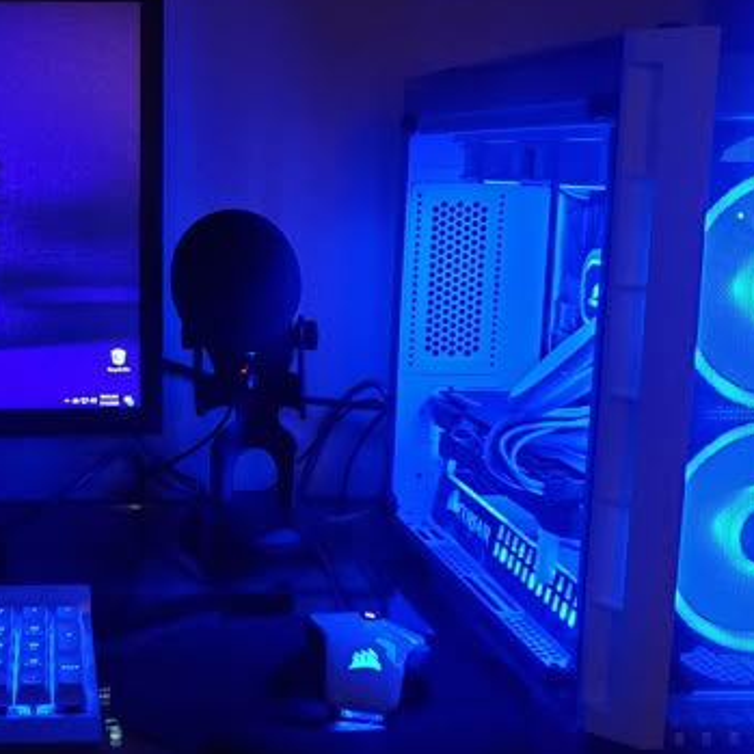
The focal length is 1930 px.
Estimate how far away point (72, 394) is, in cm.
145.2
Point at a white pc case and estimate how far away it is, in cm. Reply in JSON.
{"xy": [670, 379], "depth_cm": 109.4}
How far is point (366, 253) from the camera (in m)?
1.634
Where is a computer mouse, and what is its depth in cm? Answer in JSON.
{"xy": [364, 662], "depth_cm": 117.9}
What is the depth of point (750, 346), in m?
1.132
